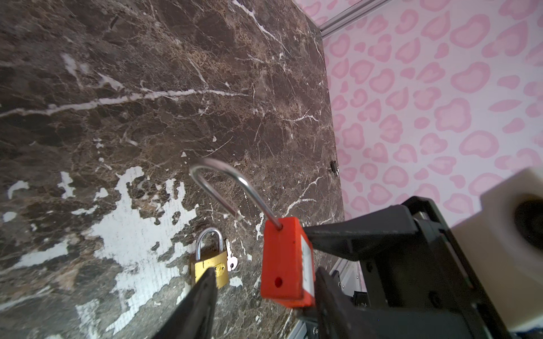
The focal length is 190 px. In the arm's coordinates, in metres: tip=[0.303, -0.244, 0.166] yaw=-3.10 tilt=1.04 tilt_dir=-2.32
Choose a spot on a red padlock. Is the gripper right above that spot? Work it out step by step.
Red padlock: at (287, 285)
Going straight down, the gripper lands at: (256, 277)
Error right in the picture ≈ 0.008 m
Error up in the picture ≈ -0.002 m
Picture right, in the arm's axes = (cos(yaw), sin(yaw)) = (cos(-3.10), sin(-3.10)) = (-0.999, -0.042)
Picture up, in the arm's axes = (-sin(yaw), cos(yaw)) = (0.042, -0.999)
Move = error right × picture right + error up × picture up = 0.008 × (-0.999, -0.042) + (-0.002) × (0.042, -0.999) = (-0.008, 0.002) m
Target = tip + move = (0.303, -0.244) + (-0.008, 0.002) = (0.295, -0.242) m
Distance to move = √((-0.008)² + 0.002²) = 0.008 m
Lined up (within 0.02 m)? 0.008 < 0.02, so yes
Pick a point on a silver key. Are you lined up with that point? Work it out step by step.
Silver key: at (232, 260)
Going straight down, the gripper lands at: (256, 277)
Error right in the picture ≈ 0.121 m, after correcting for the viewing angle (in raw pixels, the point is left of the landing spot)
Error up in the picture ≈ -0.038 m, after correcting for the viewing angle (in raw pixels, the point is above the landing spot)
Picture right, in the arm's axes = (cos(yaw), sin(yaw)) = (cos(-3.10), sin(-3.10)) = (-0.999, -0.042)
Picture up, in the arm's axes = (-sin(yaw), cos(yaw)) = (0.042, -0.999)
Move = error right × picture right + error up × picture up = 0.121 × (-0.999, -0.042) + (-0.038) × (0.042, -0.999) = (-0.122, 0.033) m
Target = tip + move = (0.303, -0.244) + (-0.122, 0.033) = (0.181, -0.211) m
Distance to move = √((-0.122)² + 0.033²) = 0.126 m
Lined up (within 0.02 m)? 0.126 ≥ 0.02, so no
